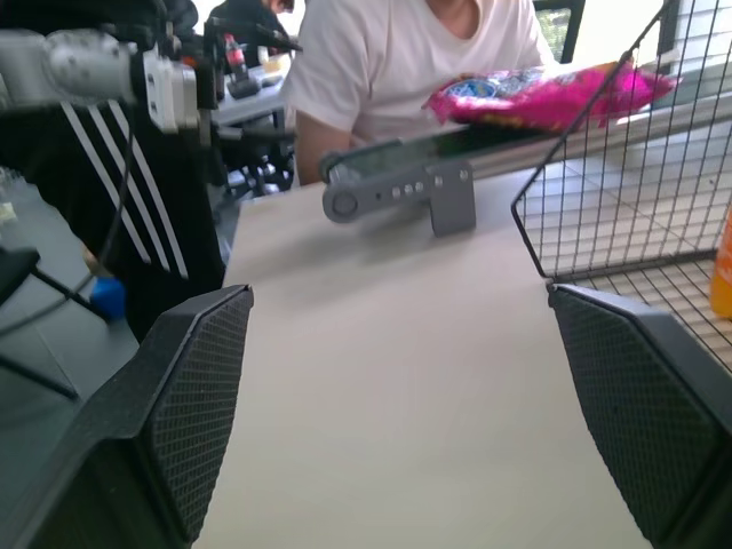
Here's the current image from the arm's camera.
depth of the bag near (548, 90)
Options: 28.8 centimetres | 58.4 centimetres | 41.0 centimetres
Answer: 41.0 centimetres
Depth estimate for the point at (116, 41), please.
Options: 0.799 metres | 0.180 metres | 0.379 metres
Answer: 0.379 metres
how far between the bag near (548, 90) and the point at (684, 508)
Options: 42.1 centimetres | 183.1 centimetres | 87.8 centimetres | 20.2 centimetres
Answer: 42.1 centimetres
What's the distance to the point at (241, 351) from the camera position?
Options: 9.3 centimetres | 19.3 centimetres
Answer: 9.3 centimetres
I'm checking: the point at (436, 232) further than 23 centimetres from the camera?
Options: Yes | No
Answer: Yes
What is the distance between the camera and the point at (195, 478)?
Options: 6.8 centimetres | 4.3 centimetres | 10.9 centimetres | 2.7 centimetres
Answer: 6.8 centimetres
